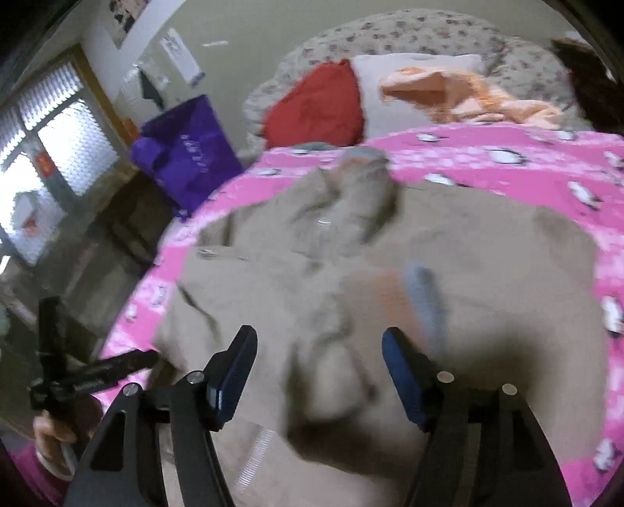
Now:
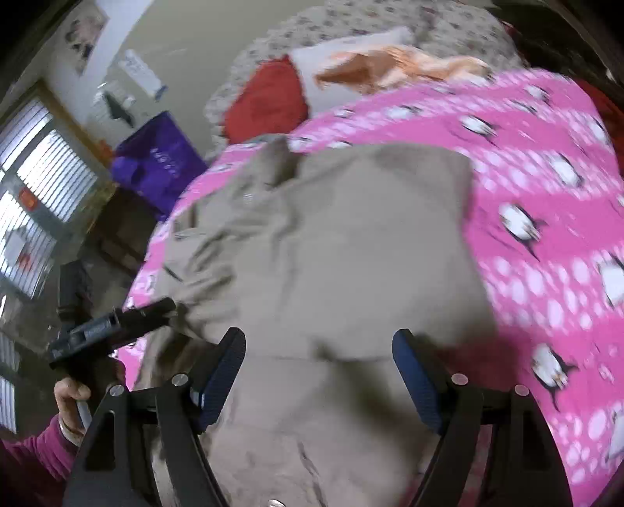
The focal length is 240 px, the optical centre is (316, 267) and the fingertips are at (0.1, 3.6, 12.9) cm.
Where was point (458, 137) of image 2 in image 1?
[570, 203]
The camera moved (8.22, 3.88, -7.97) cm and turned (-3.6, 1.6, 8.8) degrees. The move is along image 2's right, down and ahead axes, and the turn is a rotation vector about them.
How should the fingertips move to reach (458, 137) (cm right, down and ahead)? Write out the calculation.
Same point in image 1: (570, 203)
Lens distortion: too large to triangulate
Depth by eye ≈ 21.5 cm
Right of the camera ≈ 16.6 cm
Down from the camera ≈ -15.2 cm
Offset = (right, down, depth) − fingertips = (16.6, -15.2, 21.5) − (0.1, 3.6, 12.9) = (16.5, -18.8, 8.6) cm
Would the fingertips close on that exact spot? no
